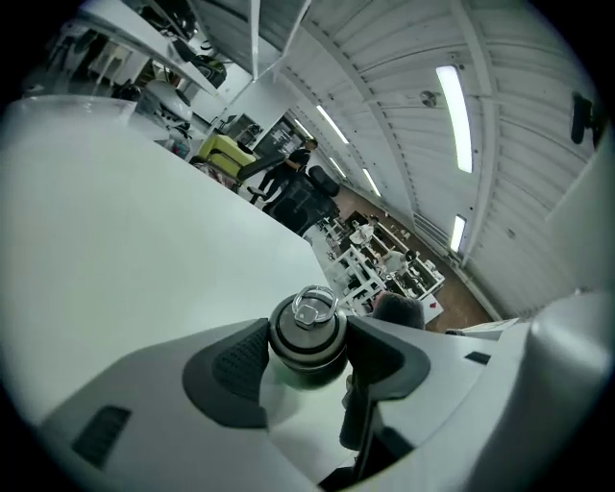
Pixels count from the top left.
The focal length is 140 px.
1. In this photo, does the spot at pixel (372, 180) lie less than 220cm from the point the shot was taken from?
Nope
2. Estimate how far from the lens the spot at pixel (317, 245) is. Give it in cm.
Its depth is about 380.9cm.
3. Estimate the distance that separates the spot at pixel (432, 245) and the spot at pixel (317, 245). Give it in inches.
139.9in
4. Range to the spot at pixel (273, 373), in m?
Roughly 0.143m.
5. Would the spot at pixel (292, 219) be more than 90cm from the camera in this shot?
Yep
